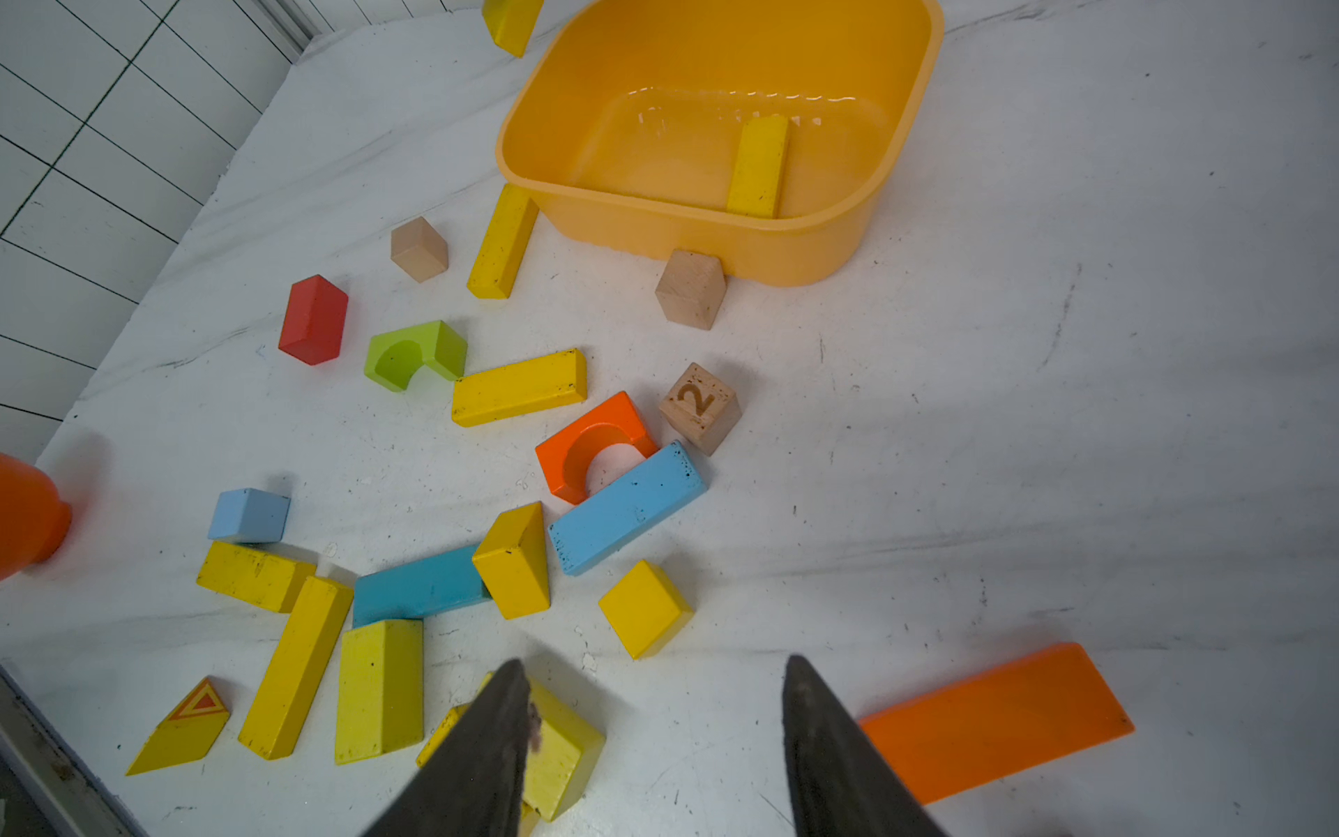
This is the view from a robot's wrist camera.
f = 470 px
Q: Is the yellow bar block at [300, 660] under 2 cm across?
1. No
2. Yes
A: 1
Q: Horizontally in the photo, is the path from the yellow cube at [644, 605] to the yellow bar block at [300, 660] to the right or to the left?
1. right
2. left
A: 2
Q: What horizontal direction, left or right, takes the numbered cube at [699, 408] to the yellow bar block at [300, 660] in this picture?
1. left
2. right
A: 1
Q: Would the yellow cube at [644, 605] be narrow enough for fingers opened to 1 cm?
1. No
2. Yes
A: 1
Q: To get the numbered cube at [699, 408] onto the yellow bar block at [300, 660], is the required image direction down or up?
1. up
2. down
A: 2
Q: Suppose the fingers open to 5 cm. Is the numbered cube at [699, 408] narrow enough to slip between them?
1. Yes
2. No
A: 1
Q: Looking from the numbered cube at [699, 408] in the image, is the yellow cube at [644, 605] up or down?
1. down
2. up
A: 1
